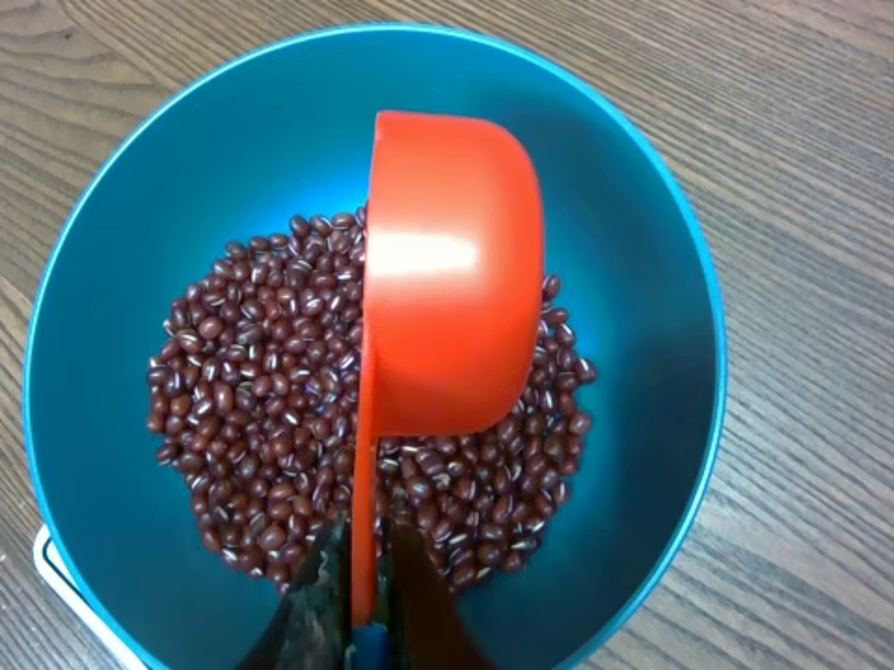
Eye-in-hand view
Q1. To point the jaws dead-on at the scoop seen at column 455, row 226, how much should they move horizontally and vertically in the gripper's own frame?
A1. right 1.1cm, up 4.7cm

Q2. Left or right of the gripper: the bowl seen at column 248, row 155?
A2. left

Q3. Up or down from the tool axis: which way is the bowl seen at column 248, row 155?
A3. up

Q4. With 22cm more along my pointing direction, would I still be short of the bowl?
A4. no

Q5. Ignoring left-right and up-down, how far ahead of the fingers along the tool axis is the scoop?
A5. 2.1cm

